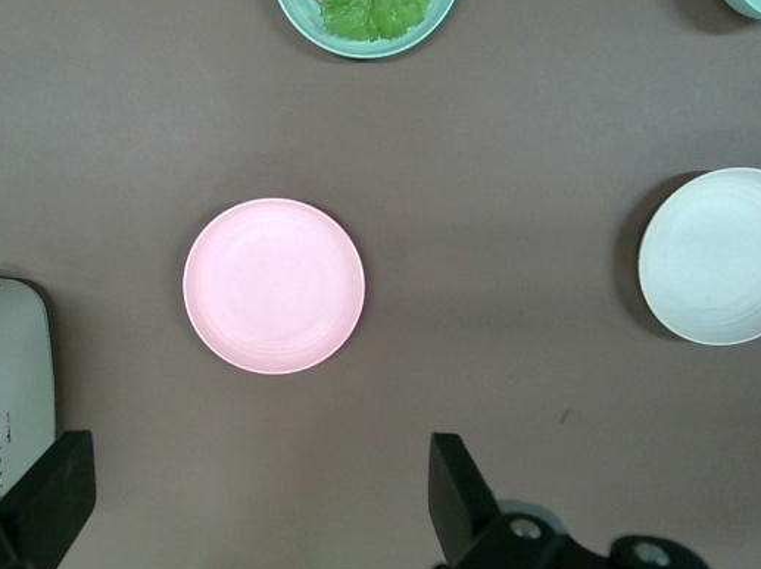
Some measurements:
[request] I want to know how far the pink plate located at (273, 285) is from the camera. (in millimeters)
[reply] 645
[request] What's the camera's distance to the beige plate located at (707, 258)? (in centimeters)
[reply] 62.0
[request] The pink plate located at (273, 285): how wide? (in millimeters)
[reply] 200
